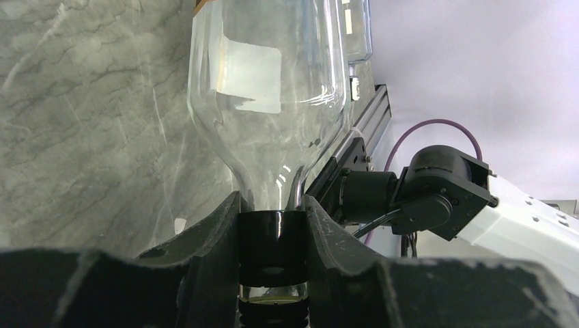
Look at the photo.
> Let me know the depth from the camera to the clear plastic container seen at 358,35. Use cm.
~24.3 centimeters.
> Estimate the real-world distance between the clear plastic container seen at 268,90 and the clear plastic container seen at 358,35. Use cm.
~15.5 centimeters.
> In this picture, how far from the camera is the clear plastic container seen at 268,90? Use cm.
~12.5 centimeters.
